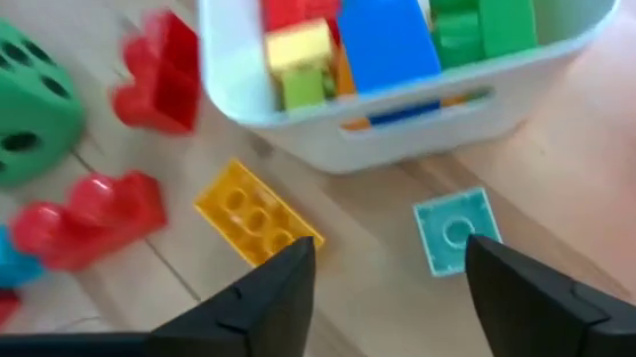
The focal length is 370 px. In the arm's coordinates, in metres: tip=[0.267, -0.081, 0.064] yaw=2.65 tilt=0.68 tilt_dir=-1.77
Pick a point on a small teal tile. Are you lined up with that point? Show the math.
Small teal tile: at (456, 230)
Where the gripper would land if it went straight down: (420, 274)
Error right in the image ≈ 0.017 m
Error up in the image ≈ 0.017 m
Image right, in the arm's axes = (cos(yaw), sin(yaw)) = (cos(2.65), sin(2.65)) = (-0.882, 0.472)
Image up, in the arm's axes = (-sin(yaw), cos(yaw)) = (-0.472, -0.882)
Move = error right × image right + error up × image up = 0.017 × (-0.882, 0.472) + 0.017 × (-0.472, -0.882) = (-0.023, -0.007) m
Goal = tip + move = (0.267, -0.081) + (-0.023, -0.007) = (0.244, -0.088) m
Distance to move = √((-0.023)² + (-0.007)²) = 0.024 m
Lined up (within 0.02 m)? 0.024 ≥ 0.02, so no
